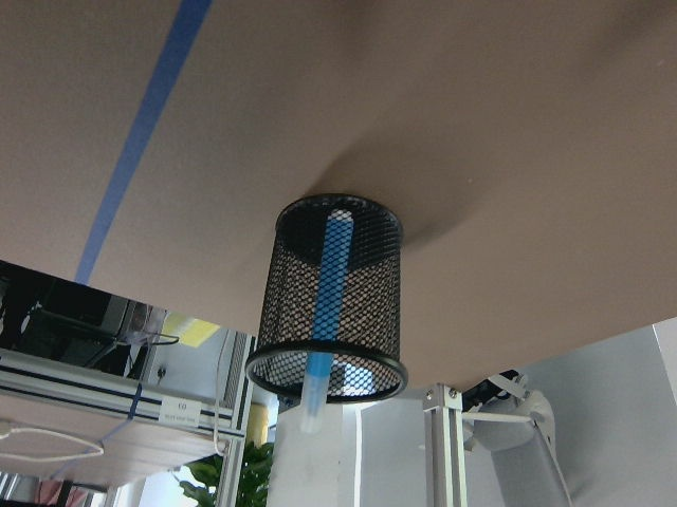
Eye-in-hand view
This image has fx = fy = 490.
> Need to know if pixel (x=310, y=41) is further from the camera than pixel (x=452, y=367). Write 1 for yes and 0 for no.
0
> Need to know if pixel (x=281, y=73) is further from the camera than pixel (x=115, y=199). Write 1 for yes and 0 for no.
0
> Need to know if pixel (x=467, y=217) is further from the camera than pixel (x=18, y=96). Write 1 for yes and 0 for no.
1
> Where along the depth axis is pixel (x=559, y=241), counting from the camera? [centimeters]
Around 31.5 cm.
